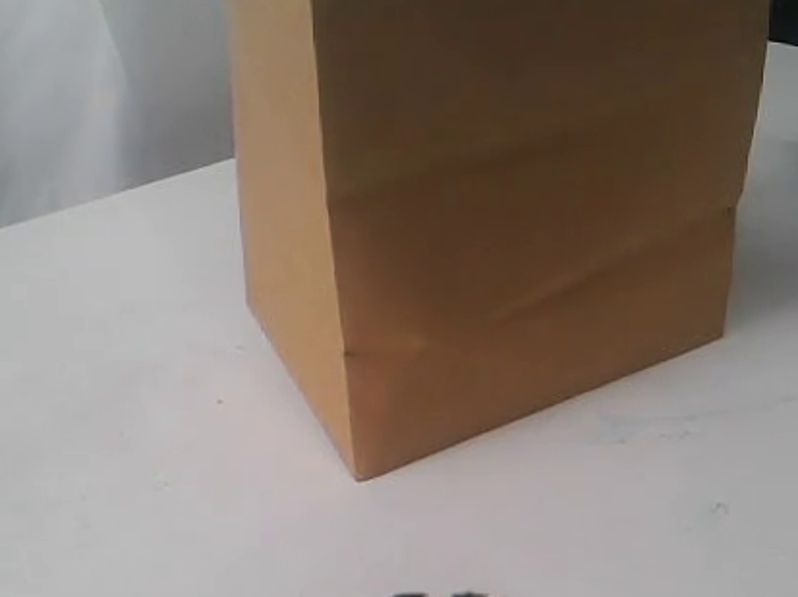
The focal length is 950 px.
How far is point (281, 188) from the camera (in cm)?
40.4
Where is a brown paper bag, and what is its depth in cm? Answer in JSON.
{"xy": [491, 178], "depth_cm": 34.9}
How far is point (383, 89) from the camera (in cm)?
31.8
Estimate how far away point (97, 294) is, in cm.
60.7
